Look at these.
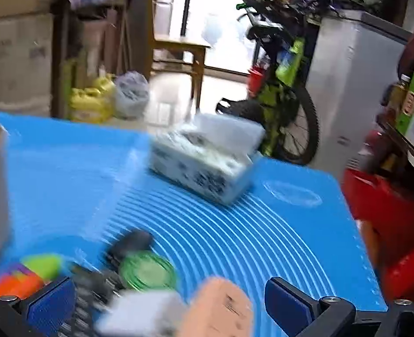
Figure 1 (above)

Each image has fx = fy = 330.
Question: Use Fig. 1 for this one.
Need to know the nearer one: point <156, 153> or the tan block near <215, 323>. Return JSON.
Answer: {"estimate": "tan block near <215, 323>"}

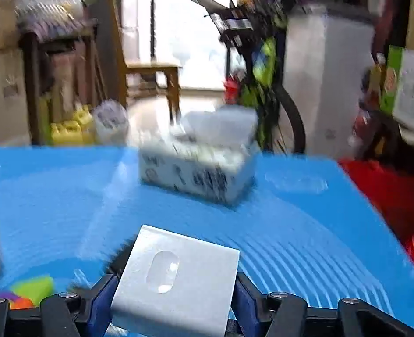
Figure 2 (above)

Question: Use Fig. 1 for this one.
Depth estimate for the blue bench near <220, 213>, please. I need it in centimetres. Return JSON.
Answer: {"estimate_cm": 40.0}

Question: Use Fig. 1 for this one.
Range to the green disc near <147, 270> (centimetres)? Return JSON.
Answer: {"estimate_cm": 26.7}

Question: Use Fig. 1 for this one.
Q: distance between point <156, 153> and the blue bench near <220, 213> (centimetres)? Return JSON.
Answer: {"estimate_cm": 11.9}

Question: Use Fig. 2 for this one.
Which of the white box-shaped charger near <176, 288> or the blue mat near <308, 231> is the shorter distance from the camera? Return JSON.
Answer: {"estimate": "white box-shaped charger"}

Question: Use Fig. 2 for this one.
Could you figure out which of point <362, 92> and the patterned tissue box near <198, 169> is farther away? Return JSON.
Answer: {"estimate": "point <362, 92>"}

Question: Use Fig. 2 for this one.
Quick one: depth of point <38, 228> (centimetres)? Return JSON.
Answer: {"estimate_cm": 30.9}

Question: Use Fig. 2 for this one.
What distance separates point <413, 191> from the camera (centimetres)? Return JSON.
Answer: {"estimate_cm": 80.0}

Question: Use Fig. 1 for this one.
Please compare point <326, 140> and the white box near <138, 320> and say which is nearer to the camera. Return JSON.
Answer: {"estimate": "white box near <138, 320>"}

